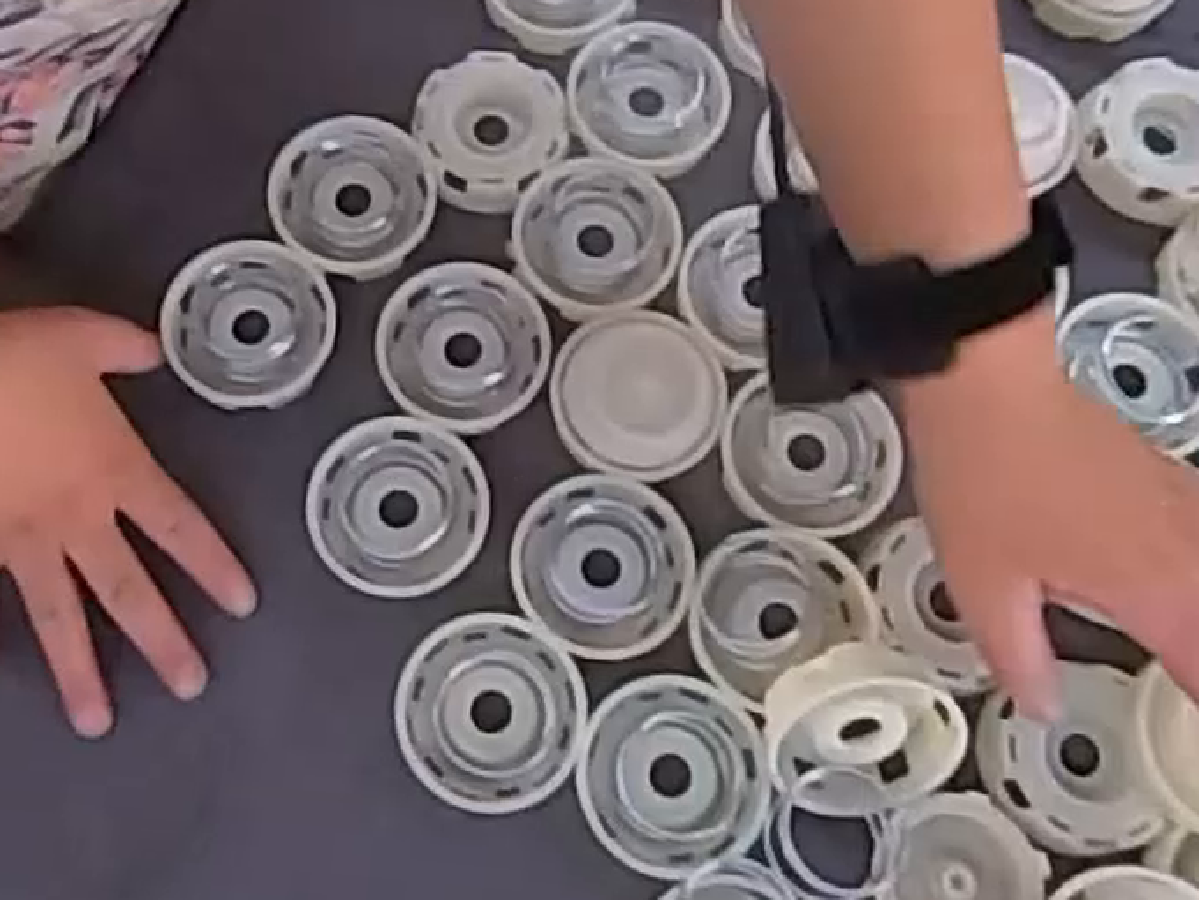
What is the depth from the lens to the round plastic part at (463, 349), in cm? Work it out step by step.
Edges: (374, 346), (553, 346)
Real span across the line of sight ≈ 6.6 cm
Span in the image = 553 - 374 = 179 px
Focal length ≈ 1380 px
Depth = focal length * real span / span in the image = 1380 * 6.6 / 179 = 50.9 cm
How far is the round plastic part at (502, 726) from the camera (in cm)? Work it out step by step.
Edges: (490, 613), (490, 815)
Real span across the line of sight ≈ 6.7 cm
Span in the image = 815 - 613 = 202 px
Depth = focal length * real span / span in the image = 1380 * 6.7 / 202 = 45.8 cm
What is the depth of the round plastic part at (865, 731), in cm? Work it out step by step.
Edges: (761, 731), (968, 731)
Real span across the line of sight ≈ 6.7 cm
Span in the image = 968 - 761 = 207 px
Depth = focal length * real span / span in the image = 1380 * 6.7 / 207 = 44.7 cm
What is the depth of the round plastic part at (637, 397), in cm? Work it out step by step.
Edges: (549, 397), (728, 397)
Real span across the line of sight ≈ 6.3 cm
Span in the image = 728 - 549 = 179 px
Depth = focal length * real span / span in the image = 1380 * 6.3 / 179 = 48.6 cm
